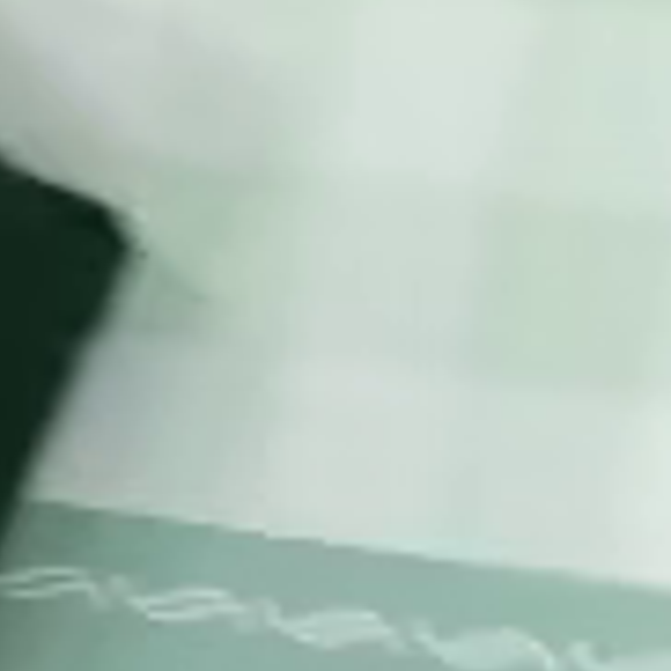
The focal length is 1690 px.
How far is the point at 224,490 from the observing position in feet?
1.280

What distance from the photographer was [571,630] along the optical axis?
374 millimetres

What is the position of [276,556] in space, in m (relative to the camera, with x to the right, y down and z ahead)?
(-0.014, 0.051, 0.389)

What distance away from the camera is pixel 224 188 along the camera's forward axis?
15.07 inches

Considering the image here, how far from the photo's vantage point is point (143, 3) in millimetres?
382

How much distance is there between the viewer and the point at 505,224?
0.370 metres

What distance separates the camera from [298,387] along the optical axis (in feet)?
1.259

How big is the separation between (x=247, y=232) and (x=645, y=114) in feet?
0.295

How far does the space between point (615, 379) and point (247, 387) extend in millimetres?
83

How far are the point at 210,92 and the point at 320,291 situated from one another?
0.050 metres

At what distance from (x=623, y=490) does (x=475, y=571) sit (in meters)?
0.038

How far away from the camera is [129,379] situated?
1.288 ft

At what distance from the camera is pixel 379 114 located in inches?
14.70

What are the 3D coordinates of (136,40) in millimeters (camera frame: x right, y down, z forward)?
(-44, -65, 383)

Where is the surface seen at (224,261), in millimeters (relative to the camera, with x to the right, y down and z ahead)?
(-25, -17, 385)

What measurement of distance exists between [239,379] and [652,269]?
0.095m

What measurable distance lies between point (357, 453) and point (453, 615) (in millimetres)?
43

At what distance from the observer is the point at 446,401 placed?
37.7cm
